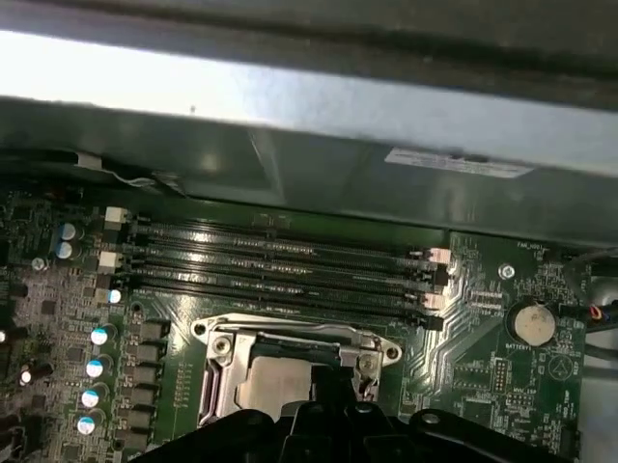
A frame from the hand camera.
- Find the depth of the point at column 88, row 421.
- 6.8 inches
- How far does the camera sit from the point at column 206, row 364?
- 7.1 inches
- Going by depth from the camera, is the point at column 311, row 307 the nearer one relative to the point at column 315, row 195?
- no
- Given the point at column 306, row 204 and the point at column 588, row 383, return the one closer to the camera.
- the point at column 306, row 204
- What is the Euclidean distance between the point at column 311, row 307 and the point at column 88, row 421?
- 4.5 inches
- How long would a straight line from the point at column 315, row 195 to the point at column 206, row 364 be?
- 3.8 inches
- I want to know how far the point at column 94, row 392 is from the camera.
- 6.9 inches
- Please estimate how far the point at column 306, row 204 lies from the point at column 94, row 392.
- 5.1 inches
